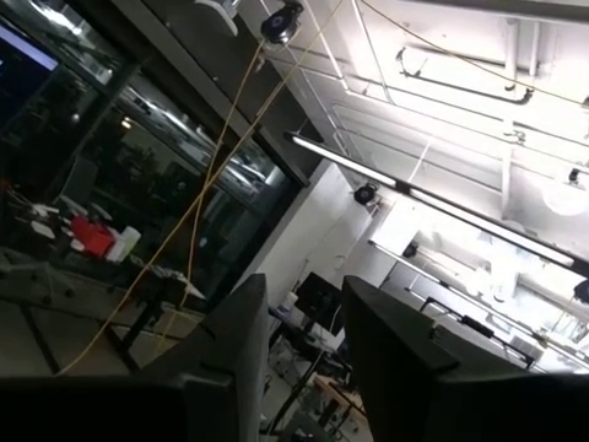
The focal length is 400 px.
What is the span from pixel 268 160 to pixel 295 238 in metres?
1.088

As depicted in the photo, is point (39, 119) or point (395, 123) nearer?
point (39, 119)

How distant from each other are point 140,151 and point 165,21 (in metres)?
1.189

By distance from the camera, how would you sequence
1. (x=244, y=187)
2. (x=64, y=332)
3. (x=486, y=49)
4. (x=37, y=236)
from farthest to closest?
(x=244, y=187)
(x=64, y=332)
(x=486, y=49)
(x=37, y=236)

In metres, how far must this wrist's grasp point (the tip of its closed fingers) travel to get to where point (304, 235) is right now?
5.153

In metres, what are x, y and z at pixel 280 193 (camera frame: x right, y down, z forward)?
(-0.189, -0.359, 5.172)

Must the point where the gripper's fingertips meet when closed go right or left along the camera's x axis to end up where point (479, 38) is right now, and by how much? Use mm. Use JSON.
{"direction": "right", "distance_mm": 1134}

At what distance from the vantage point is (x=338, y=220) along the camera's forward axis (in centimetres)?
538.5

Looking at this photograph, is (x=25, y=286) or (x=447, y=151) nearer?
(x=25, y=286)

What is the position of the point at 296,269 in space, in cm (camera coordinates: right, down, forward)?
(1.8, 63.7, 523.8)

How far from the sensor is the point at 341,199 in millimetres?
5409

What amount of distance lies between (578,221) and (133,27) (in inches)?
162.53

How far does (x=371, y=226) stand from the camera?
5359 millimetres

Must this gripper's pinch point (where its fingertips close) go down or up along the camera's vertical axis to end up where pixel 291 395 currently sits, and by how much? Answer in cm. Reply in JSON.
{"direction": "down", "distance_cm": 144.6}

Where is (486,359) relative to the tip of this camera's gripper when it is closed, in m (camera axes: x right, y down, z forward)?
(0.026, 0.003, -0.046)

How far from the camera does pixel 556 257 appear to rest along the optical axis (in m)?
2.543

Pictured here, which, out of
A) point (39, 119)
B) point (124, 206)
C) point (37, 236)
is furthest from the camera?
point (124, 206)

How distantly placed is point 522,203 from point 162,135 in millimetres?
3468

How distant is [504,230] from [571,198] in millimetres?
997

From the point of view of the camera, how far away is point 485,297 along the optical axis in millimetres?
4937

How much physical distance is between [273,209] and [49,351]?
3.163 meters

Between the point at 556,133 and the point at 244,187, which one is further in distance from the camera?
the point at 244,187

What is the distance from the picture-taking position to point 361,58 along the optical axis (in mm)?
3383

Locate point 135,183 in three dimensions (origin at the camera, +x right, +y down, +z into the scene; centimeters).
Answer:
(-156.4, -36.8, 381.6)

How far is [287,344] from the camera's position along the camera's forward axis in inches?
136.94

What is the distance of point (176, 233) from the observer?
419.4 cm

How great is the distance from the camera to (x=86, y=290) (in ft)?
12.200
